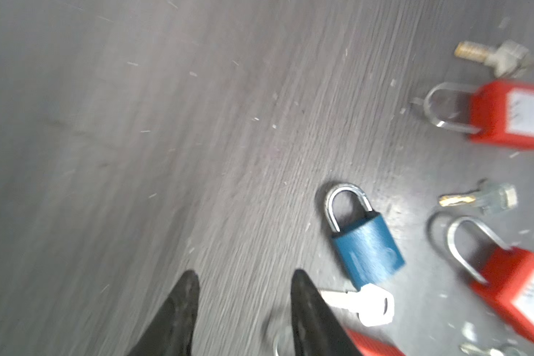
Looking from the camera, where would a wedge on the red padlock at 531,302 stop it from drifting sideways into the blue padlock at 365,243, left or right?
left
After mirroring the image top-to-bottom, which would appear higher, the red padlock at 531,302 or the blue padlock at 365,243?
the red padlock
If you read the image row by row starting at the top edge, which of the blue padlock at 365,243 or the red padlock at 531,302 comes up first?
the blue padlock
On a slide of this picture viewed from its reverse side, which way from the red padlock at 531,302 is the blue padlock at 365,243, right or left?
right
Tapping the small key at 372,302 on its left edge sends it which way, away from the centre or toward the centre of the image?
away from the centre
